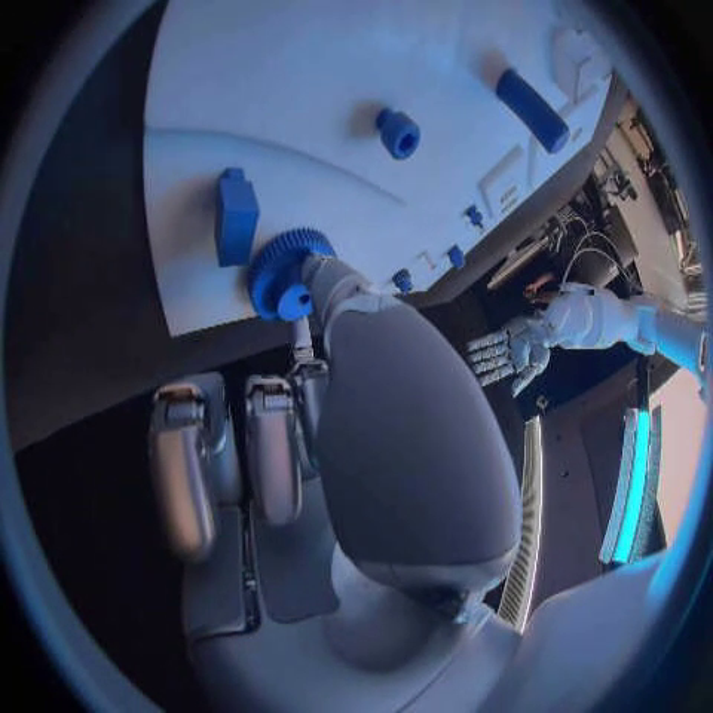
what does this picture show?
it's a wrist camera view of a robot hand working with blue plastic-looking parts on a white surface.
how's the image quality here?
it's a bit soft and dim with a bluish tint, and the corners are dark from the round fisheye view.
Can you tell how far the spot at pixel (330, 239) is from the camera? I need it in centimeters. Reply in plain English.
The z-distance from the camera to the spot at pixel (330, 239) is 12.5 centimeters.
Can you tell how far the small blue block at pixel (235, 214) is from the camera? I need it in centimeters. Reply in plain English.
The distance from the camera to the small blue block at pixel (235, 214) comes out to 5.4 centimeters.
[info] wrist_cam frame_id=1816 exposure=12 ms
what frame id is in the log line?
the frame id is 1816.
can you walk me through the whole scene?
a grey robot hand is reaching over a white surface and touching a blue gear. several other blue parts are spread around on the surface, including a block and a cylinder. off to the right there's another robotic hand and a glowing cyan strip.
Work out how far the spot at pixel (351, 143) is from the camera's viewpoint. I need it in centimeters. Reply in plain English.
The camera sees the spot at pixel (351, 143) at a depth of 6.6 centimeters.
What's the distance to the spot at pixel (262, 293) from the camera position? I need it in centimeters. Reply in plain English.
From the lens, the spot at pixel (262, 293) is about 11.8 centimeters away.
